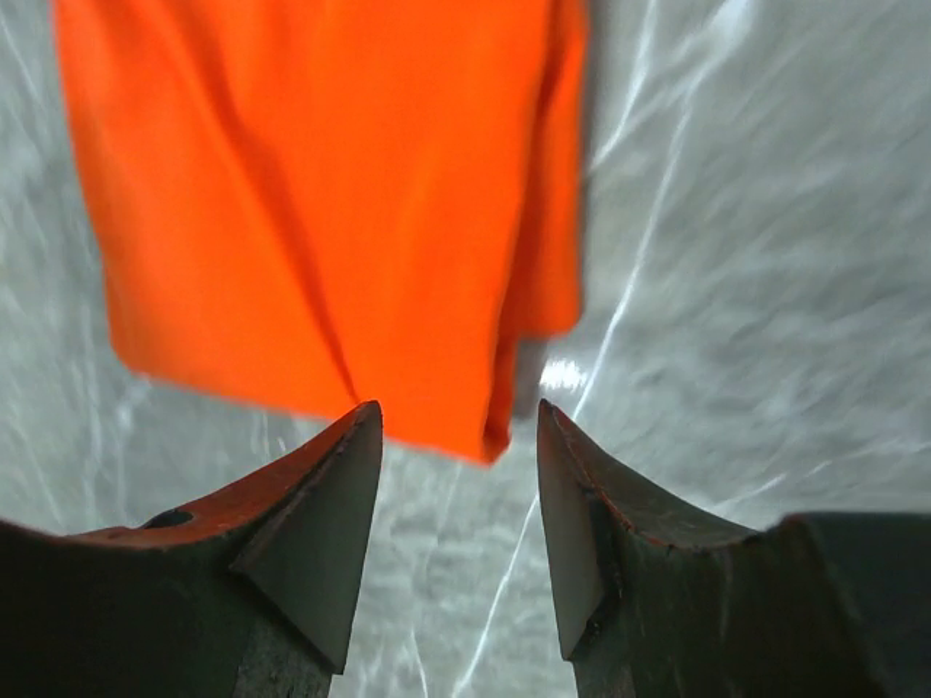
required lateral move for the orange cloth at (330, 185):
left
fingers to the orange cloth forward along the tool axis:
11.3 cm
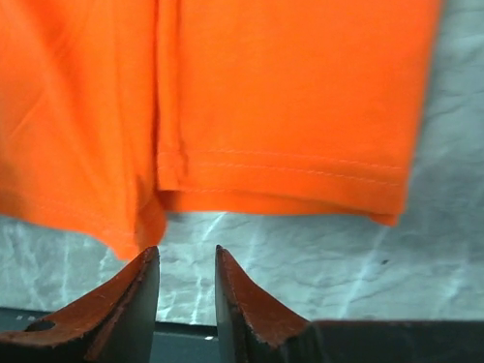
required lateral move for the orange cloth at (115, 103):
left
fingers to the orange cloth forward along the tool axis:
5.8 cm
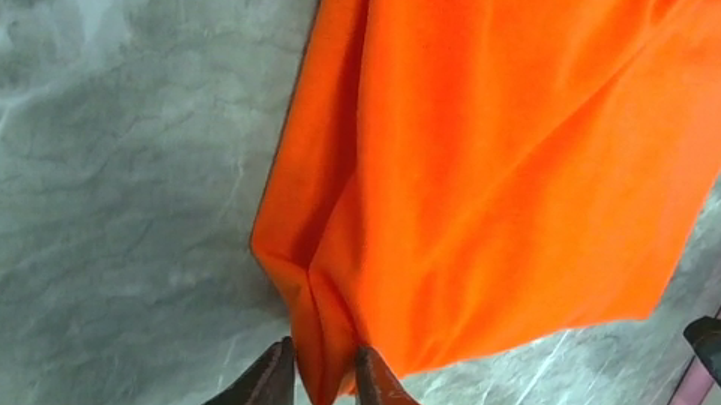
required lateral move for the orange cloth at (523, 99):
right
fingers to the orange cloth forward along the tool axis:
5.6 cm
